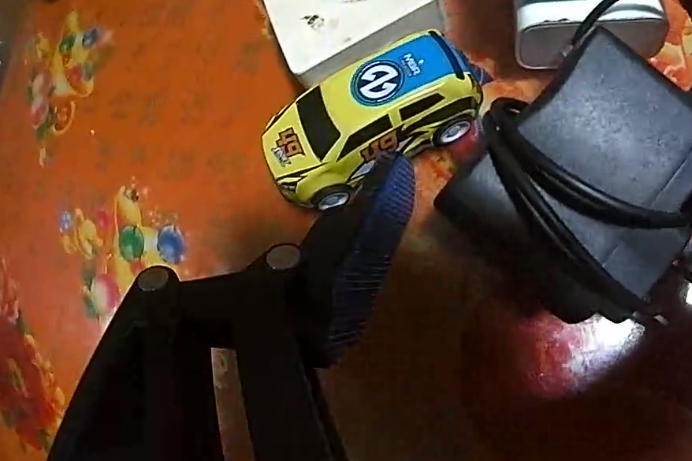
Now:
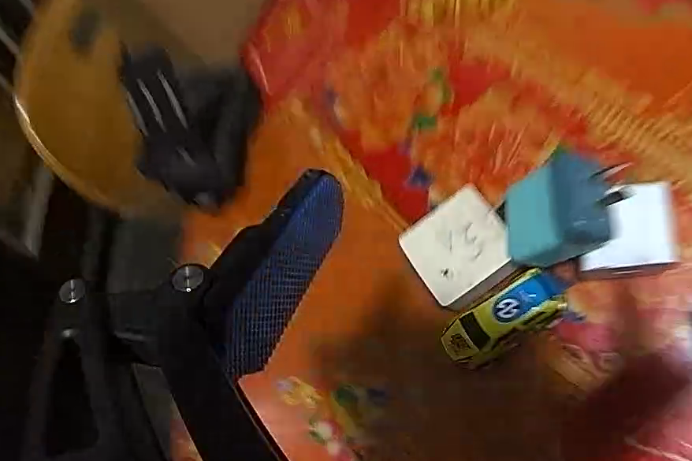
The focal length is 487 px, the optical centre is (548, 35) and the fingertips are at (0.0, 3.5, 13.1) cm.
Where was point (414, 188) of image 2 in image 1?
out of view
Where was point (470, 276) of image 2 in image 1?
[351, 28]
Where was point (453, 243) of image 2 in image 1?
out of view
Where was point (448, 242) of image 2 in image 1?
out of view
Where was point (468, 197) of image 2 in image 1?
out of view
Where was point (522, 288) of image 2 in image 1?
[410, 50]
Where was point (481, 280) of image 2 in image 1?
[369, 33]
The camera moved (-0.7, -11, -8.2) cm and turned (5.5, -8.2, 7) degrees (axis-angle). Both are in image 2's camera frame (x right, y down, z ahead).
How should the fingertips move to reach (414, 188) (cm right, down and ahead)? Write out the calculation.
Match in image 1: out of view, so can't triangulate
Depth ≈ 29.9 cm
Right of the camera ≈ -8.8 cm
Down from the camera ≈ 10.0 cm
Offset = (right, down, depth) − fingertips = (-8.8, 10.0, 29.9) − (0.0, 3.5, 13.1) = (-8.8, 6.5, 16.8) cm
If I closed now, would that point be between the fingertips? no
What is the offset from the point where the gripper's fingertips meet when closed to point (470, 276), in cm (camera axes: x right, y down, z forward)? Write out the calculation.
Match in image 1: (351, 28)
Lens distortion: too large to triangulate
Depth ≈ 22.9 cm
Right of the camera ≈ -4.1 cm
Down from the camera ≈ 12.6 cm
Offset = (right, down, depth) − fingertips = (-4.1, 12.6, 22.9) − (0.0, 3.5, 13.1) = (-4.1, 9.1, 9.8) cm
If I closed now, would that point be between the fingertips? no
